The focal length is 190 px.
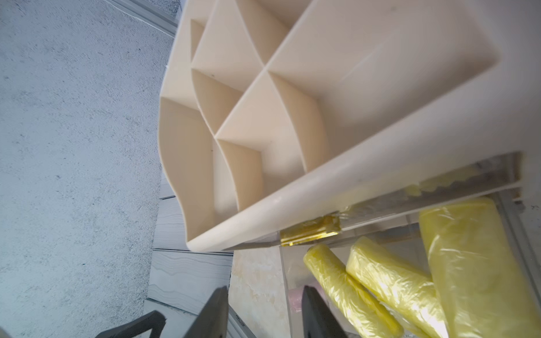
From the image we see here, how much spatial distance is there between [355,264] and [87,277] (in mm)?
587

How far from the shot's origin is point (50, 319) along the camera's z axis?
1.292 ft

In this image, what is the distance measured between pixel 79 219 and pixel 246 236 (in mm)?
522

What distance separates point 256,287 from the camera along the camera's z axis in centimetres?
48.1

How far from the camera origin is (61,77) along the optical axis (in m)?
0.41

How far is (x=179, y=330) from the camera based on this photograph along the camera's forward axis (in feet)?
1.79

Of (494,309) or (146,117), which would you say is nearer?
(494,309)

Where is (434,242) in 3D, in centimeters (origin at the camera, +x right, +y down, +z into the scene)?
(11.6, 4.8, 13.7)

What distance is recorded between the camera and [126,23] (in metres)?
0.48

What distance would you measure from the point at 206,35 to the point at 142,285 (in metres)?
0.62

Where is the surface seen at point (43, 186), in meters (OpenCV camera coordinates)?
(-0.472, 0.034, 0.391)

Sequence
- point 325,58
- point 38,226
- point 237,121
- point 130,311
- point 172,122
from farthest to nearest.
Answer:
point 130,311 > point 38,226 > point 172,122 > point 237,121 > point 325,58

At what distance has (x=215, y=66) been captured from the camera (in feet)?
0.36

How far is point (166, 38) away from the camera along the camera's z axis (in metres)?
0.53

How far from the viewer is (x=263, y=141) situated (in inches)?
4.24

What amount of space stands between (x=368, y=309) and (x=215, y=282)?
561 mm

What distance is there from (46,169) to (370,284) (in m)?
0.61

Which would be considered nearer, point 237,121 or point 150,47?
point 237,121

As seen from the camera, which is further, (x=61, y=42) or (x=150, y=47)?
(x=150, y=47)

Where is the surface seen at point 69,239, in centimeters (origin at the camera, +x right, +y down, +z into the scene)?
(-44.7, 14.5, 41.3)

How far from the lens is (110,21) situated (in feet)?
1.52

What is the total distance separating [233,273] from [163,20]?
2.191ft

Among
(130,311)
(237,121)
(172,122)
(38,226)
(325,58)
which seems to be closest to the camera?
(325,58)
